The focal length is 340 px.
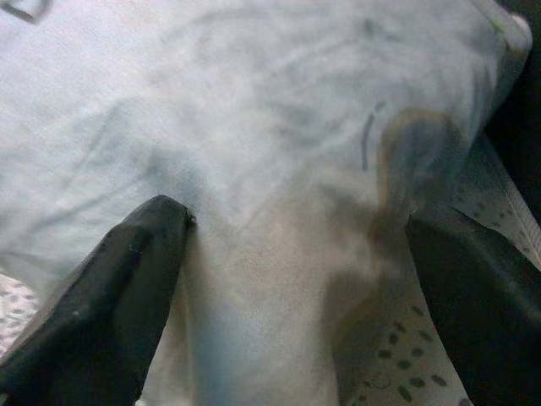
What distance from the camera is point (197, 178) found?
0.098m

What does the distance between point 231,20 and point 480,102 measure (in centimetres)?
13.8

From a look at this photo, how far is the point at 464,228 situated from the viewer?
0.260 ft

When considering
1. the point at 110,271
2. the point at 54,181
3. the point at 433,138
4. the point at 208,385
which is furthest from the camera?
the point at 433,138

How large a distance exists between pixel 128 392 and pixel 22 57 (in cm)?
11.5

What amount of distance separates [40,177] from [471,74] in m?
0.199

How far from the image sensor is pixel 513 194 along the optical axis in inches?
13.49

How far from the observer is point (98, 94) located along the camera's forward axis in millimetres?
108

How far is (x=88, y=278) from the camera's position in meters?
0.062

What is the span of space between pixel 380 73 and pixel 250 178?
0.074 metres

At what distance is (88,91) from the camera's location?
4.29 inches

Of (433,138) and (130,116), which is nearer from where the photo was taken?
(130,116)

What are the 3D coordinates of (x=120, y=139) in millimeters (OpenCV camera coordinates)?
(-46, -19, 105)

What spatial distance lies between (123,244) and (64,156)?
0.187 ft

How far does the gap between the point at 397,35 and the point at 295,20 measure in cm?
5.2

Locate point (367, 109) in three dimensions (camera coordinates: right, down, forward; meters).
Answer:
(0.033, -0.032, 0.121)

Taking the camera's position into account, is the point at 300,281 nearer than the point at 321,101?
Yes

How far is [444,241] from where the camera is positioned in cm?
8.3

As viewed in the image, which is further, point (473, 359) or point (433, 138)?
point (433, 138)

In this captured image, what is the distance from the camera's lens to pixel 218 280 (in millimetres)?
89

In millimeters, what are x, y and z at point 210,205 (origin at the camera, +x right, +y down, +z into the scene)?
(-17, 1, 96)

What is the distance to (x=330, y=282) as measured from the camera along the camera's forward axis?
9.3 cm

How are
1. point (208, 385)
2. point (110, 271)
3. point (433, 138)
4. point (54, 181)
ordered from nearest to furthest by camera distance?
point (110, 271) < point (208, 385) < point (54, 181) < point (433, 138)
